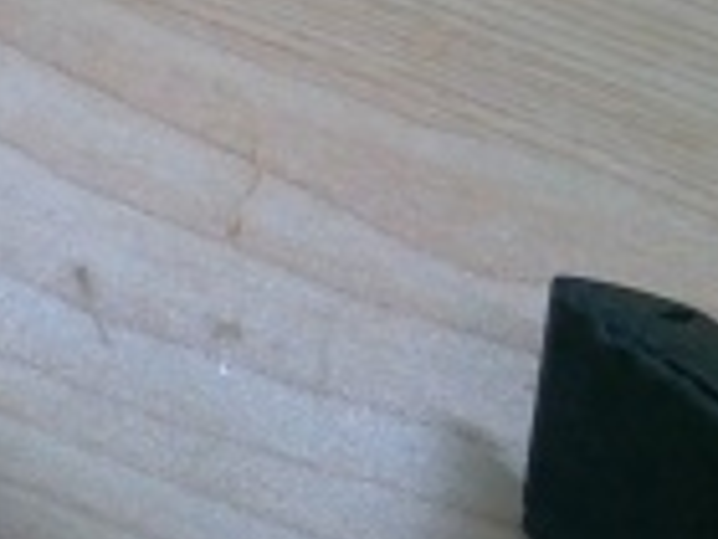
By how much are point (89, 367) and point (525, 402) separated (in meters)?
0.044

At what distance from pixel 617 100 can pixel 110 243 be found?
0.207 feet

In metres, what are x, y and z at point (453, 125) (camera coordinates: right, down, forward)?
(0.010, -0.017, 0.135)

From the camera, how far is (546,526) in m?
0.109

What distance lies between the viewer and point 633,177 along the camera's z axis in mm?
136

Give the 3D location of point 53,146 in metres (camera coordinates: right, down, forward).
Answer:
(-0.034, -0.014, 0.122)

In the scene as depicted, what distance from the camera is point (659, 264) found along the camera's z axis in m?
0.130

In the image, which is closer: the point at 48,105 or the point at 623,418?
the point at 623,418

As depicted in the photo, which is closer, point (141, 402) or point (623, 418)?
point (623, 418)

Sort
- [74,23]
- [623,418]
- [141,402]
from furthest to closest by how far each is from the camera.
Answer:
[74,23]
[141,402]
[623,418]

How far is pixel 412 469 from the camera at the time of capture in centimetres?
11.2

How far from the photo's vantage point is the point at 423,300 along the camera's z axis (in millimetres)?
122

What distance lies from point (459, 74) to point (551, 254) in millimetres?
25

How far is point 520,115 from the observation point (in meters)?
0.138

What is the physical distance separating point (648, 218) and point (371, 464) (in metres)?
0.044

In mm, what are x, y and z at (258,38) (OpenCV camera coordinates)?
(-12, -28, 136)

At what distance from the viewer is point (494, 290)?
12.5 centimetres

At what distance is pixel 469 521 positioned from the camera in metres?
0.110

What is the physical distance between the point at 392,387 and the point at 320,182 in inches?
0.99

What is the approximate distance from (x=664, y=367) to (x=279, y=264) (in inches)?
1.91

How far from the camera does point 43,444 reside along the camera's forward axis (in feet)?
0.342

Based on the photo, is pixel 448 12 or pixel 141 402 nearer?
pixel 141 402

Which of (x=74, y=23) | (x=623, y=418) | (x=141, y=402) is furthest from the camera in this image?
(x=74, y=23)
